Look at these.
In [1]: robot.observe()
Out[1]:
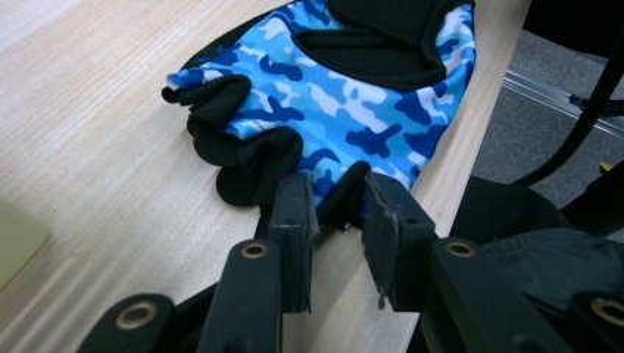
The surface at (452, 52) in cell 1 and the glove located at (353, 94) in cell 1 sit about 5.1 cm from each other.
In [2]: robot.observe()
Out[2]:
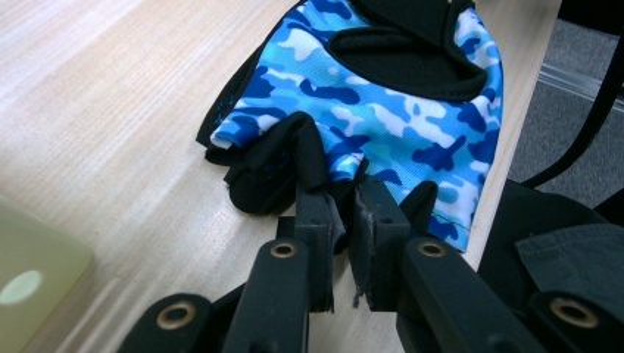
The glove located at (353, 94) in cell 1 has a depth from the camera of 12.5 cm.
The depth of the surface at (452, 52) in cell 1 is 13.8 cm.
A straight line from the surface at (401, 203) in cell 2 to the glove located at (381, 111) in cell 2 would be 2.6 cm long.
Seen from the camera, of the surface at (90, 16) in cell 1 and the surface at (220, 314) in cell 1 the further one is the surface at (90, 16) in cell 1.
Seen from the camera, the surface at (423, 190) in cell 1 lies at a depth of 12.6 cm.
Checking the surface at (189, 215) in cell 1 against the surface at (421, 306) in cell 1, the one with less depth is the surface at (421, 306) in cell 1.
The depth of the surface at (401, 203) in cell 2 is 8.9 cm.
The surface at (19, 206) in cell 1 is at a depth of 10.5 cm.
